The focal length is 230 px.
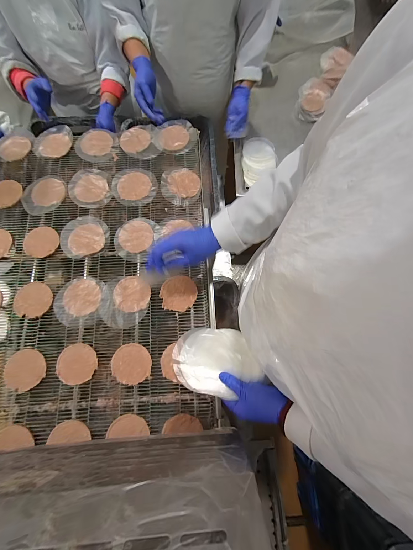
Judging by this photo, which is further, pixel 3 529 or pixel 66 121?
pixel 66 121

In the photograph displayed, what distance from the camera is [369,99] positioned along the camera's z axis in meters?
0.146

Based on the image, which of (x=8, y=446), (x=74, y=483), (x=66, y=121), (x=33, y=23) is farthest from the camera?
(x=66, y=121)

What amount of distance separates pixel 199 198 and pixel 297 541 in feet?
5.633

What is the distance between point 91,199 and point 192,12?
59.3cm

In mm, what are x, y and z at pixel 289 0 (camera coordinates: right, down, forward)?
(378, -1246, 1051)

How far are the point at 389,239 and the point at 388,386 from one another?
7.1 cm

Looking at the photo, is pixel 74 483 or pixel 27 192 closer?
pixel 74 483

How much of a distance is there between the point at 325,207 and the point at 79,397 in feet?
1.912

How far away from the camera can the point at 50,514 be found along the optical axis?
0.893 ft

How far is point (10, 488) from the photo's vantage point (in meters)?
0.307

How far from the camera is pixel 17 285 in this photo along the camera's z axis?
56.3cm

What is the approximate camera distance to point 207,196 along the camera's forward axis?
99.7 cm

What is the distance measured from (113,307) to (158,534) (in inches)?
15.61

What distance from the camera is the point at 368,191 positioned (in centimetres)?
13.5

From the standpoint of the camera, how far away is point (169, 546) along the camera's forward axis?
9.46 inches

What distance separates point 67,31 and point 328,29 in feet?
3.500

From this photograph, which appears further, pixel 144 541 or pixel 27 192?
pixel 27 192

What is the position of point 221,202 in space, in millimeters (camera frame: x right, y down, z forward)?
(76, -357, 1135)

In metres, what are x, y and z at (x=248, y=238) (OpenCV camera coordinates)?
(0.079, -0.068, 0.435)

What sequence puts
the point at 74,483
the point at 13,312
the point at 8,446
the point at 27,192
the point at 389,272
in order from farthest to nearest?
the point at 27,192, the point at 13,312, the point at 8,446, the point at 74,483, the point at 389,272

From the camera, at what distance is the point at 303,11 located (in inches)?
40.69

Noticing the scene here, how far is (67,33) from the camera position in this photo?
29.31 inches
